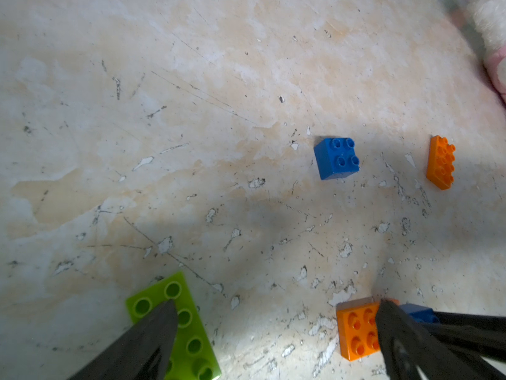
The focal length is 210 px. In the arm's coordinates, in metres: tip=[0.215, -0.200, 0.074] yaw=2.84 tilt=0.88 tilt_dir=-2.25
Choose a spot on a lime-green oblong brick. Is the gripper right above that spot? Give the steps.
Lime-green oblong brick: pixel (194, 328)
Going straight down, the gripper lands at: (243, 295)
Offset right in the picture ≈ -0.031 m
Offset up in the picture ≈ -0.014 m
Picture right, in the arm's axes = (cos(yaw), sin(yaw)) = (cos(2.84), sin(2.84)) = (-0.955, 0.297)
Picture up, in the arm's axes = (-sin(yaw), cos(yaw)) = (-0.297, -0.955)
Move = offset right × picture right + offset up × picture up = -0.031 × (-0.955, 0.297) + (-0.014) × (-0.297, -0.955) = (0.034, 0.004) m
Target = tip + move = (0.215, -0.200) + (0.034, 0.004) = (0.249, -0.196) m
Distance to move = √(0.034² + 0.004²) = 0.034 m
Lined up (within 0.02 m)? 0.034 ≥ 0.02, so no
